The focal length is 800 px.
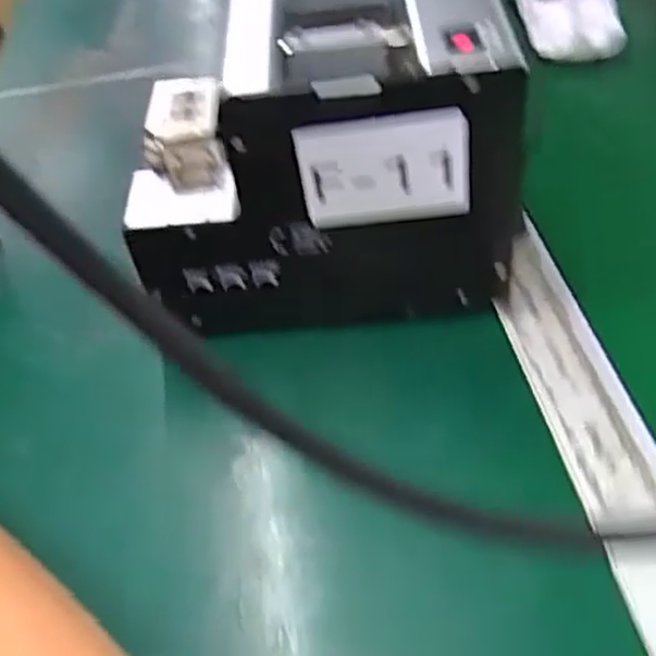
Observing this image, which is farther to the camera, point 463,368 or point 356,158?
point 463,368

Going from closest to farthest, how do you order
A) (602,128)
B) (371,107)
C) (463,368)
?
(371,107)
(463,368)
(602,128)

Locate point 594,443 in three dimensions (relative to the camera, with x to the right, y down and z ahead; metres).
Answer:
(0.120, 0.050, 0.365)

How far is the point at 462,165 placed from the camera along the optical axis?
1.104 ft

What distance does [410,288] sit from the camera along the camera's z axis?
15.89 inches

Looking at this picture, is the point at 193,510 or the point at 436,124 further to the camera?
the point at 193,510

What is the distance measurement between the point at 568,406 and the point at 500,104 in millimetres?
147

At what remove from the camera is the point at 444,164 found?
335 millimetres

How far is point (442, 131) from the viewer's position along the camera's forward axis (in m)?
0.321

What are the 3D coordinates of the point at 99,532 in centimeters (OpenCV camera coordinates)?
(-9.7, 8.6, 35.5)

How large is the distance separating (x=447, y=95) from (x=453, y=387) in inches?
5.76

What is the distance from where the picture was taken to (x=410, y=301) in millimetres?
409

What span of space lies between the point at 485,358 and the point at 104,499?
0.619 ft

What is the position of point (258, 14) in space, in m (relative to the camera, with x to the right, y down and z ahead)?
(-0.037, -0.171, 0.417)

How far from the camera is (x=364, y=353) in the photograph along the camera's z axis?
40.7cm

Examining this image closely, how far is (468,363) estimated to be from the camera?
395mm

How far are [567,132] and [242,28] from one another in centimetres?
37.2

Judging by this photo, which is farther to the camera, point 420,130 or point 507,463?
point 507,463

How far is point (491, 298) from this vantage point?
406mm

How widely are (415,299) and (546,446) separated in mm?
95

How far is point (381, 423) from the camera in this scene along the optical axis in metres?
0.389

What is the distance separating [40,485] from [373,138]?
0.214 metres

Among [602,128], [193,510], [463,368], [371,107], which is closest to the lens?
[371,107]
